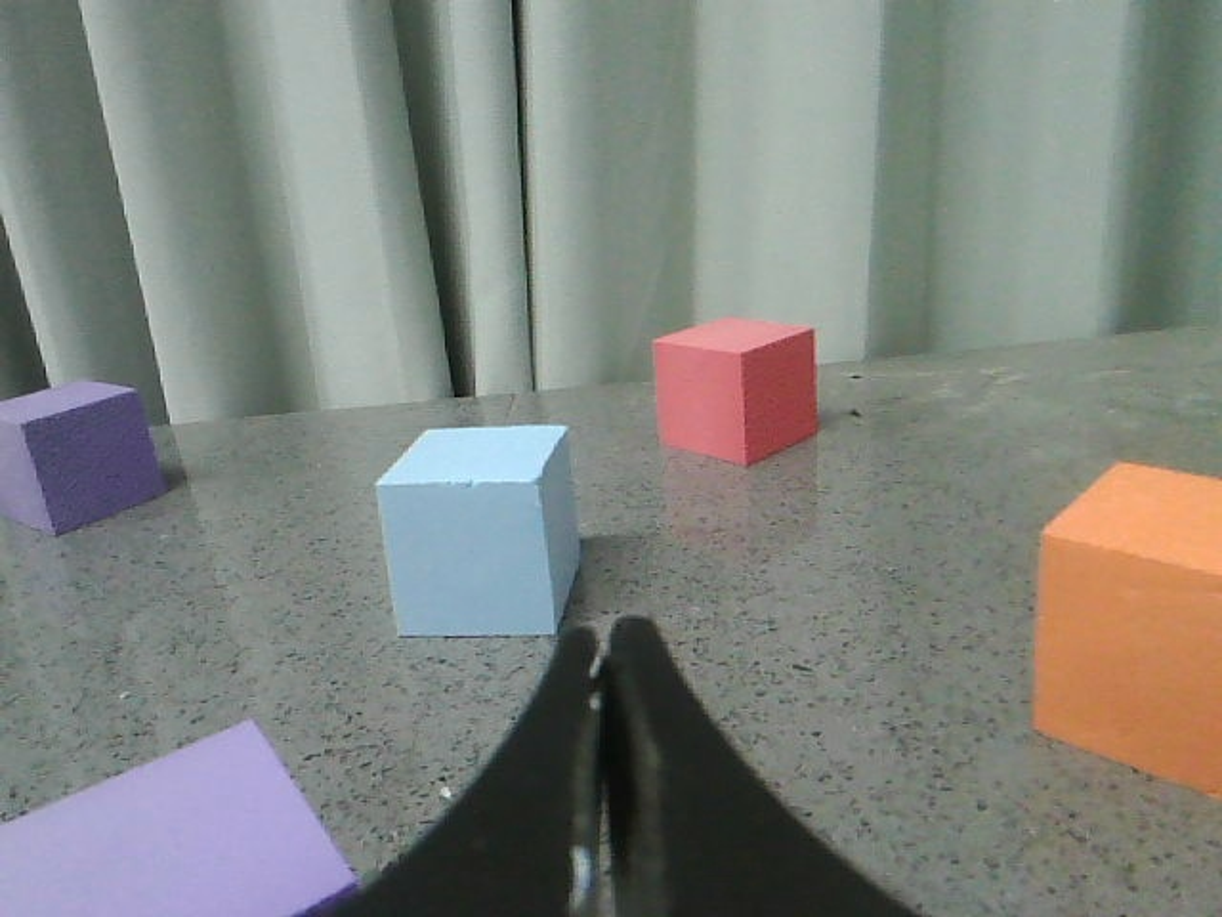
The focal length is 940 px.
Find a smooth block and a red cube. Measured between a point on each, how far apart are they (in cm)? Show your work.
Smooth block: at (478, 505), depth ≈ 32.5 cm
Red cube: at (736, 377), depth ≈ 46.1 cm
Offset across the image ≈ 12.0 cm
Depth offset = 46.1 - 32.5 = 13.6 cm
Distance = sqrt(offset across the image^2 + depth offset^2) = sqrt(12.0^2 + 13.6^2) = 18.1 cm
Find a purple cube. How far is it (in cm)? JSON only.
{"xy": [79, 459], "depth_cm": 47.6}
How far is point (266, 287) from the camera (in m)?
0.654
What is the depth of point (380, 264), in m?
0.618
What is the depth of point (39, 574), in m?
0.431
